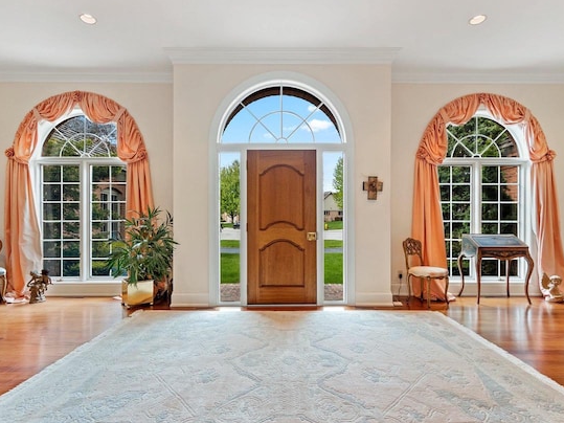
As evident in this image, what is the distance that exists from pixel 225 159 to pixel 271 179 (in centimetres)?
69

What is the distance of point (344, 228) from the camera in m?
4.84

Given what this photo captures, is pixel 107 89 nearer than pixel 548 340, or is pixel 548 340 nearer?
pixel 548 340

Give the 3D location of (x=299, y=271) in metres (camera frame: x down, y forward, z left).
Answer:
(0.80, 4.80, -0.24)

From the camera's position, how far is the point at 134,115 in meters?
5.33

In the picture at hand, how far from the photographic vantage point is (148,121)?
5.33m

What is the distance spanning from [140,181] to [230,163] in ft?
4.63

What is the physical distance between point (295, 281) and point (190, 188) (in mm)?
1847

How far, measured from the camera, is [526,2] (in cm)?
353

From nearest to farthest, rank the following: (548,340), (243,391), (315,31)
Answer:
1. (243,391)
2. (548,340)
3. (315,31)

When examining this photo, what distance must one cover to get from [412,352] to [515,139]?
4.17 m

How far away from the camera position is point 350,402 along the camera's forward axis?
230 cm

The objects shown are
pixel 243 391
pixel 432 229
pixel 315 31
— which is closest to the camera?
pixel 243 391

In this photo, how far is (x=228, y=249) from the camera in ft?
16.0

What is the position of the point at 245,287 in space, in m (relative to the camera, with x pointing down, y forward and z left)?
(1.02, 4.80, 0.49)

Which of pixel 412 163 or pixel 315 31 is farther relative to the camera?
pixel 412 163

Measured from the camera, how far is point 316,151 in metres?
4.84

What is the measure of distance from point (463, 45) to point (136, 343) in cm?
501

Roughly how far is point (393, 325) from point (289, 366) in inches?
61.9

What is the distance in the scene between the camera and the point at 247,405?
226 centimetres

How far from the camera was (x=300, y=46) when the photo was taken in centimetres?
454

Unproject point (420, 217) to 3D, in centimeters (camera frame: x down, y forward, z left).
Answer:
(8, 520, -200)

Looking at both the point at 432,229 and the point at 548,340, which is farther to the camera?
the point at 432,229
